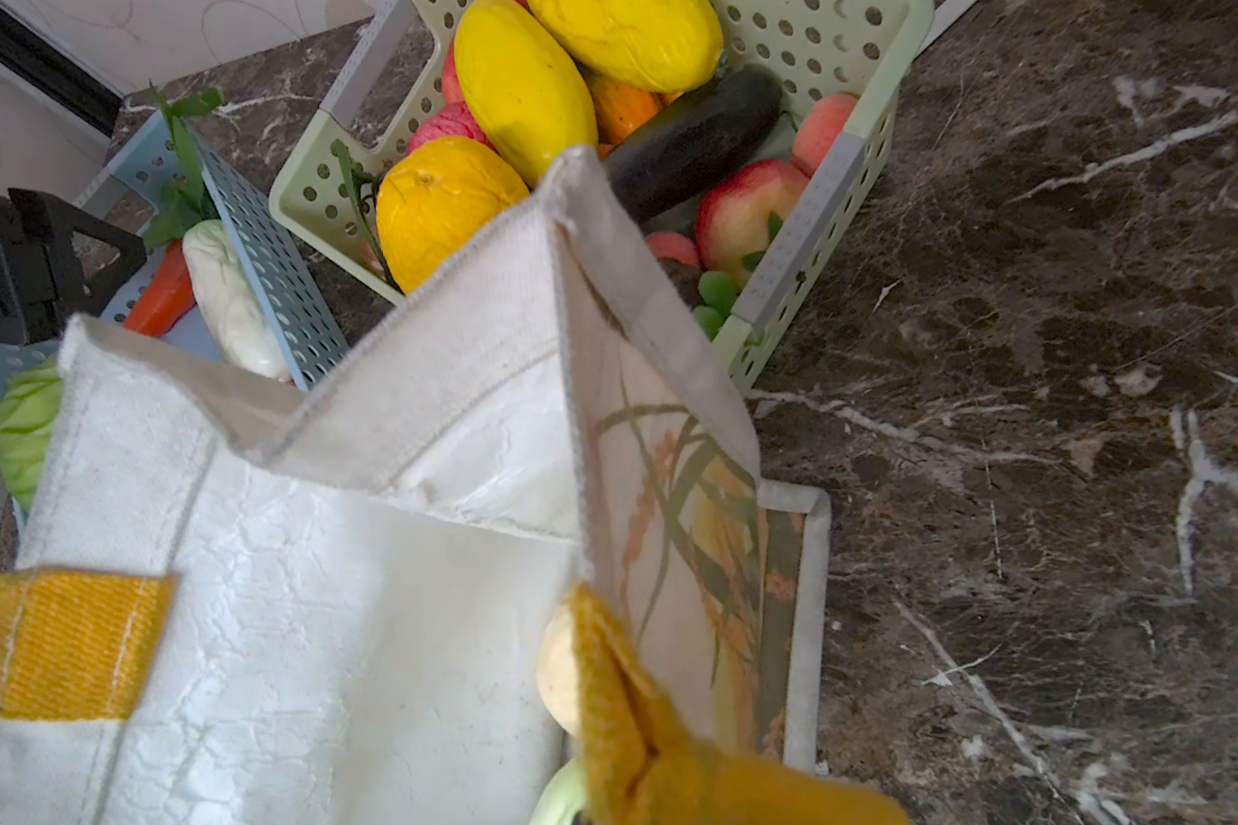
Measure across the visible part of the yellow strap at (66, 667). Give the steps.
True size ~ 4.1 cm
Opposite edges: (62, 720), (75, 571)
Size in the image = sqrt((75 - 62)**2 + (720 - 571)**2) = 150 px
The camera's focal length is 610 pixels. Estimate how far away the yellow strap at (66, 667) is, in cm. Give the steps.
Depth = focal length * true size / size in the image = 610 * 4.1 / 150 = 16.7 cm
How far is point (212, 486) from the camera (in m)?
0.163
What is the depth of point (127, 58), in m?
0.577
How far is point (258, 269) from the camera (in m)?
0.356
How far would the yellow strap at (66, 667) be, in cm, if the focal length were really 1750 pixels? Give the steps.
Depth = focal length * true size / size in the image = 1750 * 4.1 / 150 = 47.8 cm
